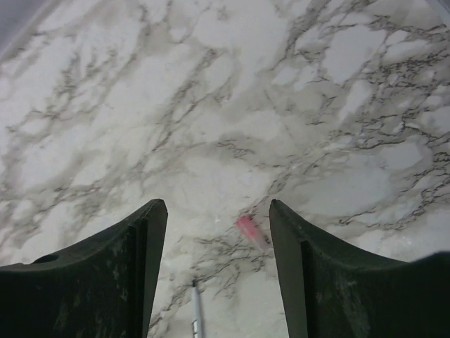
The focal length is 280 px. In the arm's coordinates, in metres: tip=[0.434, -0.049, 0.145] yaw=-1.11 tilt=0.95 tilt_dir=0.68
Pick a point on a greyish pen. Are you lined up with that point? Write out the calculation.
Greyish pen: at (197, 323)
Where the gripper would land if lowered vertically: (261, 196)
Gap right in the image ≈ -0.070 m
Gap up in the image ≈ -0.133 m
Image right, in the arm's axes = (cos(yaw), sin(yaw)) = (cos(-1.11), sin(-1.11)) = (0.445, -0.896)
Image up, in the arm's axes = (-sin(yaw), cos(yaw)) = (0.896, 0.445)
Move = gap right * image right + gap up * image up = -0.070 * (0.445, -0.896) + (-0.133) * (0.896, 0.445) = (-0.150, 0.004) m
New position = tip + move = (0.434, -0.049) + (-0.150, 0.004) = (0.284, -0.045) m
Length of the move = sqrt((-0.150)^2 + 0.004^2) = 0.150 m
Lined up (within 0.02 m)? 0.150 >= 0.02, so no
